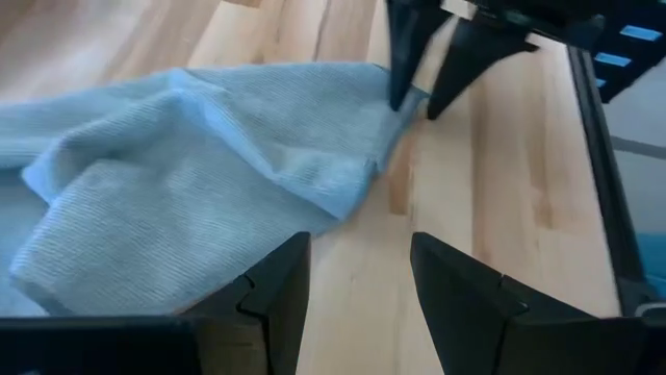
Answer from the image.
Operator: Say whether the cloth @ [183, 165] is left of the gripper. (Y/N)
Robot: Y
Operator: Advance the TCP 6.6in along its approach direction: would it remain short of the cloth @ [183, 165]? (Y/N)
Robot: N
